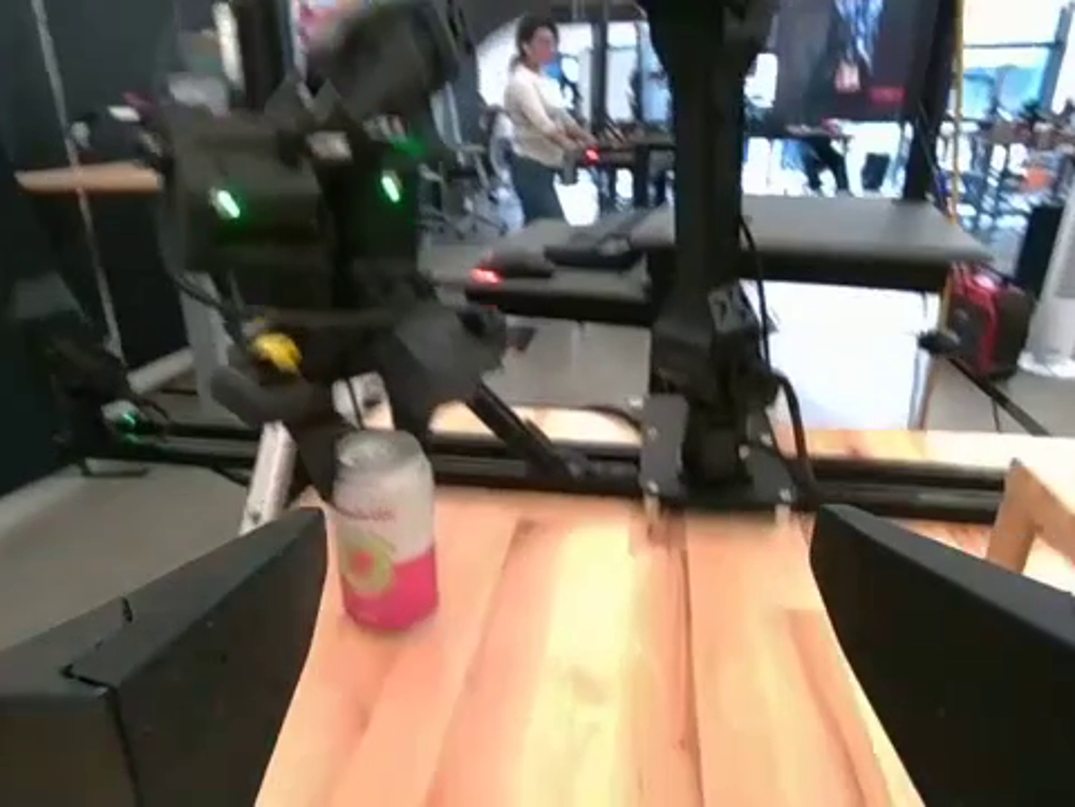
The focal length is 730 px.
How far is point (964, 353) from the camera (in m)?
3.20
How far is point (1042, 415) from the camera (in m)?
2.73
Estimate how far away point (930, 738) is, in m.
0.08
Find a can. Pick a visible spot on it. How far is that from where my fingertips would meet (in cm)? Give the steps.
Where the fingertips would meet: at (579, 532), depth ≈ 10.9 cm
Can: at (384, 496), depth ≈ 43.6 cm
Ahead = object depth - fingertip depth = 43.6 - 10.9 = 32.7 cm
Right of the fingertips ≈ -8.6 cm
Down from the fingertips ≈ 3.4 cm
Total distance = sqrt(ahead^2 + right^2 + down^2) = sqrt(32.7^2 + (-8.6)^2 + 3.4^2) = 34.0 cm
